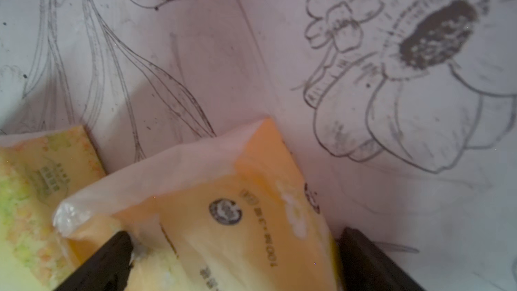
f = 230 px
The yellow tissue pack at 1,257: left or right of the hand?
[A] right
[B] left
B

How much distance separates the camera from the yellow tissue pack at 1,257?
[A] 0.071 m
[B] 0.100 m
B

